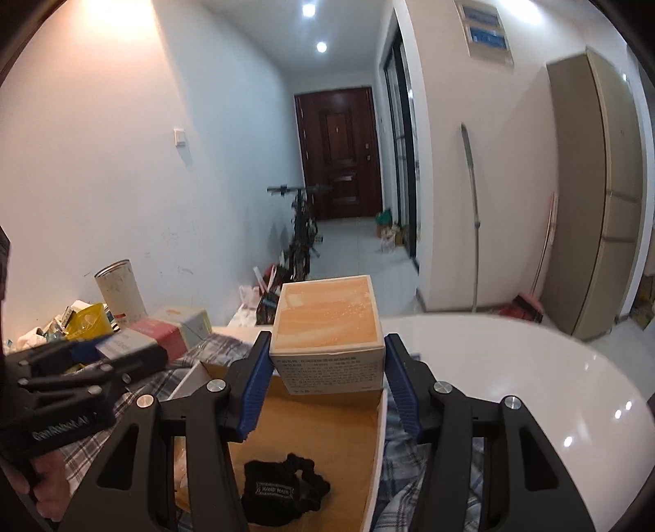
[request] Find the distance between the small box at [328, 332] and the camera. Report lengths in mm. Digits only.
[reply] 107
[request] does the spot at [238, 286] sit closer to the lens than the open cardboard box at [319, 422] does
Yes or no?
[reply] No.
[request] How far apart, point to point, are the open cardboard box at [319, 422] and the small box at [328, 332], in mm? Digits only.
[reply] 189
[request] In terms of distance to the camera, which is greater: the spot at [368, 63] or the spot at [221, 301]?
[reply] spot at [368, 63]
